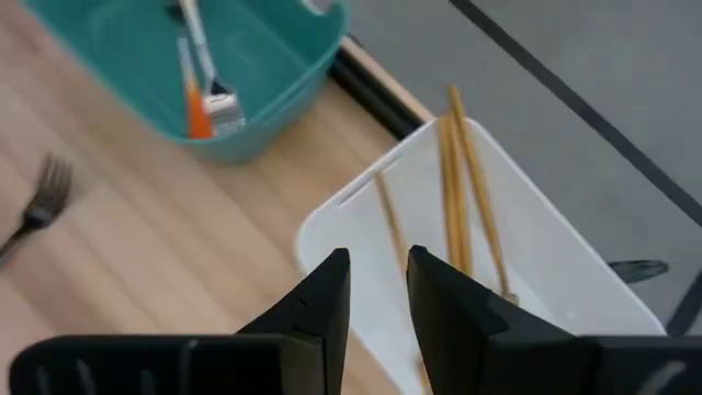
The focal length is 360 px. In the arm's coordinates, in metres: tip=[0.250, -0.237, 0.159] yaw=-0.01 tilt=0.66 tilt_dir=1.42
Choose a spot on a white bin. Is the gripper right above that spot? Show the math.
White bin: pixel (363, 219)
Spot straight below the gripper: (338, 287)
Gap right in the picture ≈ 0.017 m
Gap up in the picture ≈ 0.050 m
Picture right, in the arm's axes = (cos(yaw), sin(yaw)) = (cos(-0.01), sin(-0.01)) = (1.000, -0.010)
Picture up, in the arm's axes = (-sin(yaw), cos(yaw)) = (0.010, 1.000)
Move = gap right × picture right + gap up × picture up = 0.017 × (1.000, -0.010) + 0.050 × (0.010, 1.000) = (0.018, 0.050) m
Target = tip + move = (0.250, -0.237) + (0.018, 0.050) = (0.268, -0.187) m
Distance to move = √(0.018² + 0.050²) = 0.053 m
Lined up (within 0.02 m)? 0.053 ≥ 0.02, so no
